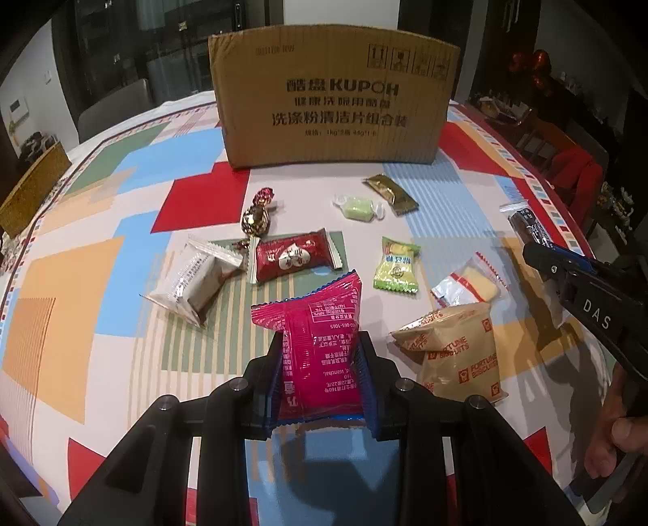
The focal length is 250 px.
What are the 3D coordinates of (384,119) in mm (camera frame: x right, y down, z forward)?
(62, -153, 205)

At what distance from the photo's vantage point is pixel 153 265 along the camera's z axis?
0.178 metres

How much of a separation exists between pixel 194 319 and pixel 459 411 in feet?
0.484

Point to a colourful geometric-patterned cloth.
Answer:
[101, 283]

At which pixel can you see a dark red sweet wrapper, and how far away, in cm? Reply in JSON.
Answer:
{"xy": [292, 257], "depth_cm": 16.2}

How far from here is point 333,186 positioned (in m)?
0.229

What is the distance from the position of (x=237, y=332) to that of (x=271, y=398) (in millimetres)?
86

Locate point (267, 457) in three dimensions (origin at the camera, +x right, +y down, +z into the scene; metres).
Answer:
(-0.030, 0.101, 0.109)

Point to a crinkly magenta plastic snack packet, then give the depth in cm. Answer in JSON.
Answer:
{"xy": [316, 344], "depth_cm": 9.7}

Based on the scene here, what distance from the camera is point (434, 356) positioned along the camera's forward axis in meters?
0.112

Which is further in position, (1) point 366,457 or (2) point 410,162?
(2) point 410,162

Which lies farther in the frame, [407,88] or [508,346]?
[407,88]

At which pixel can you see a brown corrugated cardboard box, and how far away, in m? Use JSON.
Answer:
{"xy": [332, 101], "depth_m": 0.188}

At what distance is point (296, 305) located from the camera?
0.365ft

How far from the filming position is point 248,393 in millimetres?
73

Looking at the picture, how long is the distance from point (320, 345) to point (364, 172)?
8.01 inches

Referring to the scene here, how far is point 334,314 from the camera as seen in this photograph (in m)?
0.104

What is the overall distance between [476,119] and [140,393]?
706 mm

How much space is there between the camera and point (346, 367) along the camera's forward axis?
0.094 meters

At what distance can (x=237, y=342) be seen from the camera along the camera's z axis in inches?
5.78

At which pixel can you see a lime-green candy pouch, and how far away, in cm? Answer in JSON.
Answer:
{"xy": [397, 265], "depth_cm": 16.5}

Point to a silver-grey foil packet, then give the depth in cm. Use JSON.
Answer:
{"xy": [195, 279], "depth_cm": 14.4}

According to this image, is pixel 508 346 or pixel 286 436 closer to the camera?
pixel 286 436
